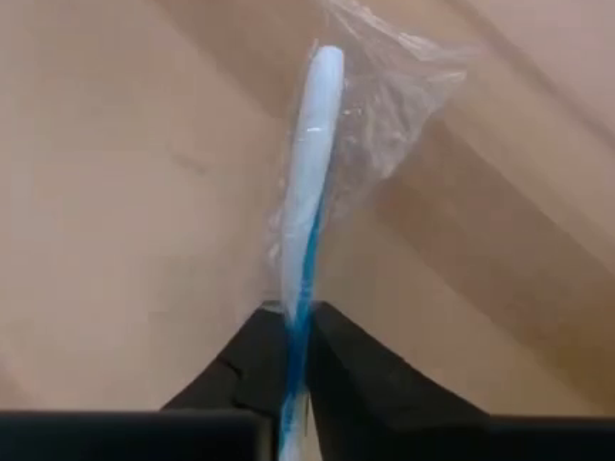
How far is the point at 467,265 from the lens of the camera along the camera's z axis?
4.64 inches

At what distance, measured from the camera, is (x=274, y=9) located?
0.117 m

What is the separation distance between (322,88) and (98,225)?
7.0 cm

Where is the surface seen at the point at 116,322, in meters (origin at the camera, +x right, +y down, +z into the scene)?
(-0.053, 0.026, 0.123)

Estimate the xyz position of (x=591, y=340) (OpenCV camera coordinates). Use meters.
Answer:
(0.068, 0.027, 0.117)

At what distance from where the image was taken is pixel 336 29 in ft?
0.383

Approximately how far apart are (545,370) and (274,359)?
0.078 meters

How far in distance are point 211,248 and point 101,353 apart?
44 mm

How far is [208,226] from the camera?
0.121 metres

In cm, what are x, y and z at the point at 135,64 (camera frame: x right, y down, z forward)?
(-4.6, -4.4, 12.0)

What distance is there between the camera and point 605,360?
0.385 ft

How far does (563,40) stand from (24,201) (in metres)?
0.144

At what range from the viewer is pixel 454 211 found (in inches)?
4.62

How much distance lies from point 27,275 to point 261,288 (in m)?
0.068

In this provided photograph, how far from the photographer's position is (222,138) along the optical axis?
120 mm

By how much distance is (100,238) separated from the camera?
4.82 inches

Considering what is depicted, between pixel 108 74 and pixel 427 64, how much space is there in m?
0.082

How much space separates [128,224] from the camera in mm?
122
